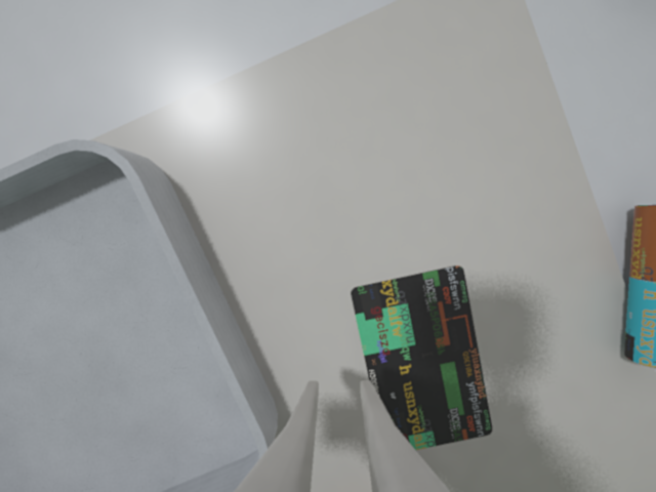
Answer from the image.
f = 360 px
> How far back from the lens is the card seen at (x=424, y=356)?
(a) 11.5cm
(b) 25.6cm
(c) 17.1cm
c
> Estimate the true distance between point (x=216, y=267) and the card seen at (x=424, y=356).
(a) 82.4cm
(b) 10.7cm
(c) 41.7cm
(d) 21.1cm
b
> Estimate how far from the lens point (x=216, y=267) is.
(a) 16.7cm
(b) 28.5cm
a
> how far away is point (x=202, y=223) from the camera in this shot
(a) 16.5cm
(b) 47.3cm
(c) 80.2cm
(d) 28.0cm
a
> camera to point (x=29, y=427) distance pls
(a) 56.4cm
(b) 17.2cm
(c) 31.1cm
b
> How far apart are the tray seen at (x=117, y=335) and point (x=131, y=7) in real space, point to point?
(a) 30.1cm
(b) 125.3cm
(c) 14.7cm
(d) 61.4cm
c
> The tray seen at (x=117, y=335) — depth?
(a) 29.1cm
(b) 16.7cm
b
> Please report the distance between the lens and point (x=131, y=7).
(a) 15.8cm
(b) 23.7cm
a
